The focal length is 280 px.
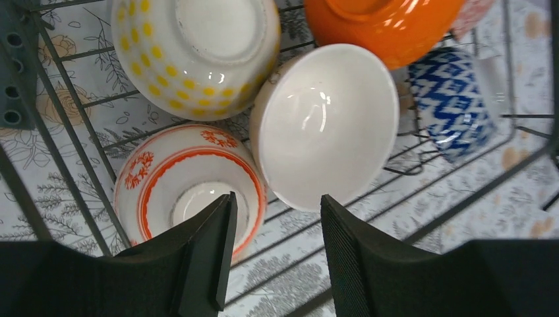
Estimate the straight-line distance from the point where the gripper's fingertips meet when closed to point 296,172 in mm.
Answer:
76

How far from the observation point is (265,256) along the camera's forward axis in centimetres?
28.5

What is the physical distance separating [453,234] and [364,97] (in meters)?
0.314

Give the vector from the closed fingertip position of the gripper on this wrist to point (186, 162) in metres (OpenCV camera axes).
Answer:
(-0.056, -0.018, 0.025)

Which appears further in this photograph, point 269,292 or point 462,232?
point 462,232

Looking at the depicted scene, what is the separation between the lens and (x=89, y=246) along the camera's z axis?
0.716ft

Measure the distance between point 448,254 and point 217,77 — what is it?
0.160 m

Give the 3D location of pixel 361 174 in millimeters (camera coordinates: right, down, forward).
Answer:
(65, 10, 228)

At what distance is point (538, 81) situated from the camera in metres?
0.452

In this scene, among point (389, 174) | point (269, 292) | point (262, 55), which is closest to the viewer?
point (262, 55)

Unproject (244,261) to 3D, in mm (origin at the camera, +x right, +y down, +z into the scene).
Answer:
(-35, 97, 277)

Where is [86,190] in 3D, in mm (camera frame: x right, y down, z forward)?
(-147, 22, 213)

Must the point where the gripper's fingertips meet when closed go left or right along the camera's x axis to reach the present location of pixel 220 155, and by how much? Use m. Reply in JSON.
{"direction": "left", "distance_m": 0.037}

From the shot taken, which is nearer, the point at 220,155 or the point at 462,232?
the point at 220,155

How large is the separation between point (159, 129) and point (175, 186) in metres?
0.078

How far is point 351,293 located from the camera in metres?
0.085

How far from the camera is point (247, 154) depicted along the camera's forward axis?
0.670 feet

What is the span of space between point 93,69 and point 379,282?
0.763 ft

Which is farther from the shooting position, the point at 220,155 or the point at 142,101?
the point at 142,101

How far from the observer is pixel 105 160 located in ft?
0.707

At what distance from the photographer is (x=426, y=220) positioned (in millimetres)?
382

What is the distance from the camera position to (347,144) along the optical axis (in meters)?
0.237

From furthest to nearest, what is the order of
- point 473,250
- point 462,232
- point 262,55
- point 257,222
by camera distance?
point 462,232, point 257,222, point 262,55, point 473,250

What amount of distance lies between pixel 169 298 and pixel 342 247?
0.188ft

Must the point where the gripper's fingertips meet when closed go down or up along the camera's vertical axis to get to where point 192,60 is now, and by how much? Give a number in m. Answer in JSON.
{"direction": "up", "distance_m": 0.077}

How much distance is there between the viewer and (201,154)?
0.178 metres

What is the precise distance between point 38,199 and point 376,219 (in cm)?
32.5
